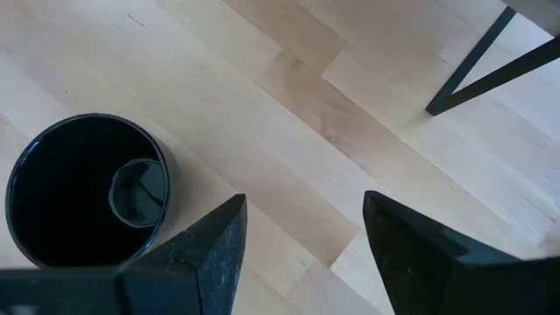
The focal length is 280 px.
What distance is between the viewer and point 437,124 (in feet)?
0.91

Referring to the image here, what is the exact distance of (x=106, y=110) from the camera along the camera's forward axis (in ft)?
0.93

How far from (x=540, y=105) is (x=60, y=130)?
0.42 meters

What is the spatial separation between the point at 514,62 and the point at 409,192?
0.14m

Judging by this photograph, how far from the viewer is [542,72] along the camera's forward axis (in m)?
0.28

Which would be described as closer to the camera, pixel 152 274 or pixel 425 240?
pixel 152 274

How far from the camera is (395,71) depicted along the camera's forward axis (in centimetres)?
28.5

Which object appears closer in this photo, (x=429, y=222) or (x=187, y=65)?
(x=429, y=222)

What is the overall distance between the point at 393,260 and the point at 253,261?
20.3cm

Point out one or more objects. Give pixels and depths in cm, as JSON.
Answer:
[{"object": "mid-table mug", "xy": [87, 189], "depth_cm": 24.6}]

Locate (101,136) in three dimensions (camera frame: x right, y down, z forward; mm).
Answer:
(-138, -17, 220)

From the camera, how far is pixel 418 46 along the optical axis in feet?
0.94

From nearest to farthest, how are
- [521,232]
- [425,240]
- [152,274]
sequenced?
[152,274] < [425,240] < [521,232]

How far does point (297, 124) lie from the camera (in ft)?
0.92

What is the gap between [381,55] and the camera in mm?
287

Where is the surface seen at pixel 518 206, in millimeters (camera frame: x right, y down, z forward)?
(229, 47, 268)

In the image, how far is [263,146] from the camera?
279 millimetres

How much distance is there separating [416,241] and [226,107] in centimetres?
24.0
